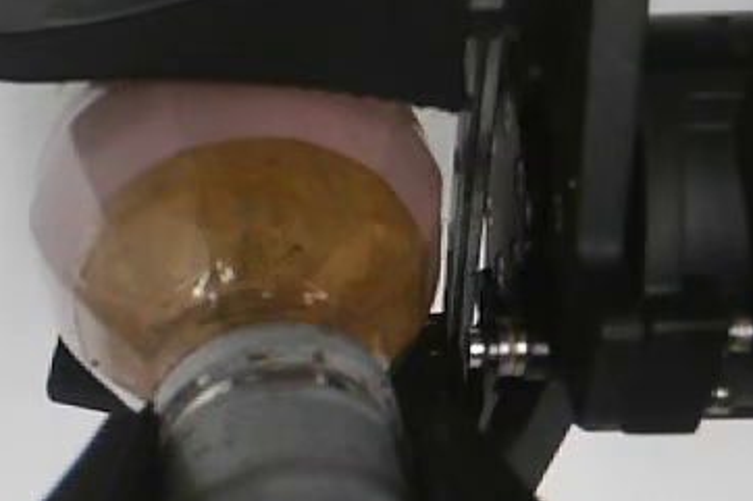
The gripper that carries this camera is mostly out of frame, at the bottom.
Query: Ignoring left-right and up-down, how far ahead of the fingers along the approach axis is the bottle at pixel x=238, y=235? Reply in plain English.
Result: Estimated 2.1 cm.
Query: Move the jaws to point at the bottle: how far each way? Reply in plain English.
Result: 0.6 cm left and 2.5 cm up, then it's aligned.
